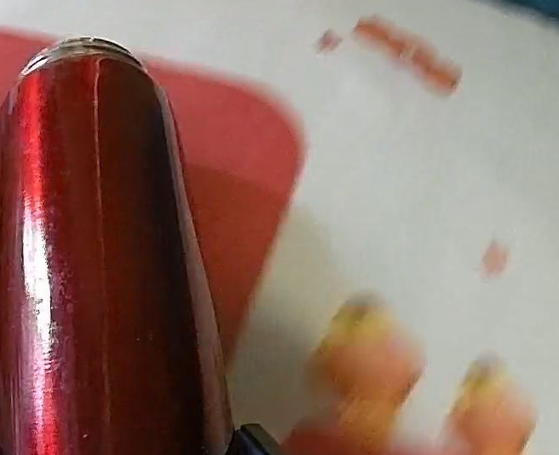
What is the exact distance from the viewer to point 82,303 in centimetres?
11.3

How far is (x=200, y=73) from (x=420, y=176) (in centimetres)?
10.3

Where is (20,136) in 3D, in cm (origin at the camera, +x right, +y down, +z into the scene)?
(-6.0, -2.2, 13.9)

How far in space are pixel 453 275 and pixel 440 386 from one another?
4.4cm

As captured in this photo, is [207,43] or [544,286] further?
[207,43]

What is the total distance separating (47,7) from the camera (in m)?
0.294

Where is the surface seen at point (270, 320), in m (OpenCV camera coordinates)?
(-0.003, 0.029, 0.202)

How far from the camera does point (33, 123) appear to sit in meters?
0.140

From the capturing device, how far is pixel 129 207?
0.129 m

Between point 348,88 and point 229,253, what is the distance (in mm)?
107

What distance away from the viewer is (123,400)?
0.105 m

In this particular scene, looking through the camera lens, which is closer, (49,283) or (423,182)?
(49,283)

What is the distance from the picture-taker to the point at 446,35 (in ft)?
1.051

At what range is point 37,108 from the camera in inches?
5.59

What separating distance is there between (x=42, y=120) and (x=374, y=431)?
128 mm

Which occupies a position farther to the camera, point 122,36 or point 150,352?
point 122,36

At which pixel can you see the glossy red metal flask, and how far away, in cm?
(103,289), 11.6 cm

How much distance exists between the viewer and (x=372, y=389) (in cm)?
19.2
